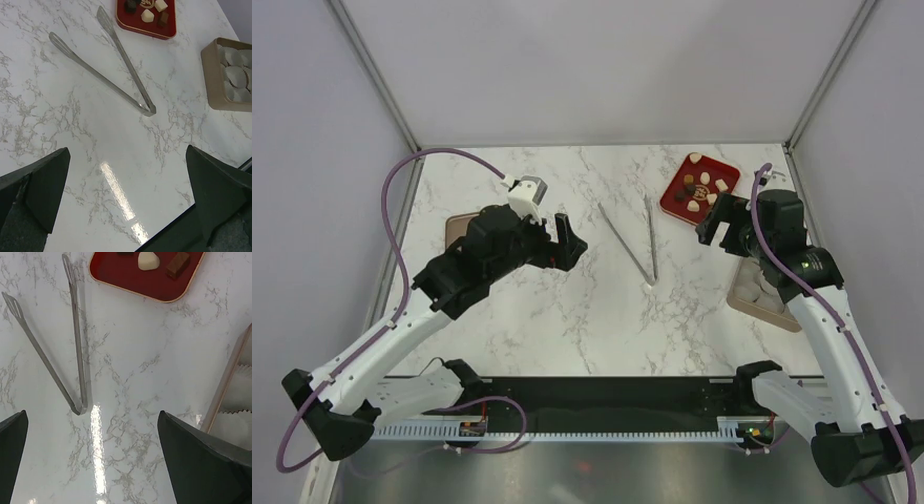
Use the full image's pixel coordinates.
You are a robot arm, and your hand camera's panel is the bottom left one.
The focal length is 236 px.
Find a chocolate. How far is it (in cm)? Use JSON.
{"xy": [148, 260], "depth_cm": 36.1}
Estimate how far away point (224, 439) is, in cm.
31.3
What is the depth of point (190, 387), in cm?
34.6
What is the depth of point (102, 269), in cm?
40.2
